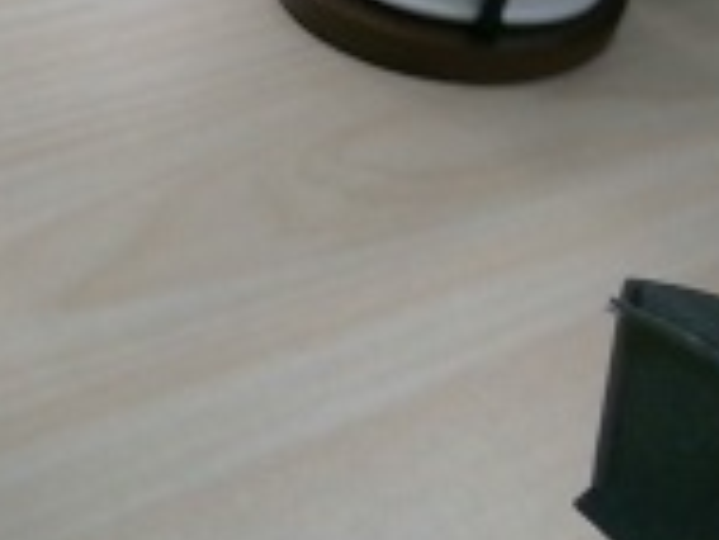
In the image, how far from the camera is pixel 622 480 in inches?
4.06

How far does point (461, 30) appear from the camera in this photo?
30.1cm

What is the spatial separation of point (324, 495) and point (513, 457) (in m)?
0.04

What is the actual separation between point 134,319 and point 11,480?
0.05 meters

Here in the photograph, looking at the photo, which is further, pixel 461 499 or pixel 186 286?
pixel 186 286

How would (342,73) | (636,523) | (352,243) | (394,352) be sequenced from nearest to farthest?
(636,523), (394,352), (352,243), (342,73)

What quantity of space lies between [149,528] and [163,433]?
2.1 cm

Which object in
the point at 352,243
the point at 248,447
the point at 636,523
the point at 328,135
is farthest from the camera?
the point at 328,135

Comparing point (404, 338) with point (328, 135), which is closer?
point (404, 338)

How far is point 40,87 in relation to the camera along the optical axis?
0.27 m

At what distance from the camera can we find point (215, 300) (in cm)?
22.2

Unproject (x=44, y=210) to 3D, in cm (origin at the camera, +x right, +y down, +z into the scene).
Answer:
(-7.4, -1.4, 23.3)

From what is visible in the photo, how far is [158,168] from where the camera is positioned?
252 mm

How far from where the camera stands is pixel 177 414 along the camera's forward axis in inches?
7.74

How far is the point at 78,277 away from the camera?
21.9 centimetres

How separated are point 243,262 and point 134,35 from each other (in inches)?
4.03

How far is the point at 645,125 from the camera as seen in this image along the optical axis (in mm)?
303

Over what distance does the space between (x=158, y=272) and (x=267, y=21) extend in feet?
0.39

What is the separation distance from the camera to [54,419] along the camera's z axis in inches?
7.46

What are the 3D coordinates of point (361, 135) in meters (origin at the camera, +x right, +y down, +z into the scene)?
(-0.001, -0.036, 0.279)

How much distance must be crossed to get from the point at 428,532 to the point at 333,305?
0.06 metres

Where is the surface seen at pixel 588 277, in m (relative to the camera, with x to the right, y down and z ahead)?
(0.050, 0.002, 0.251)

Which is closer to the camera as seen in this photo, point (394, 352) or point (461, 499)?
point (461, 499)
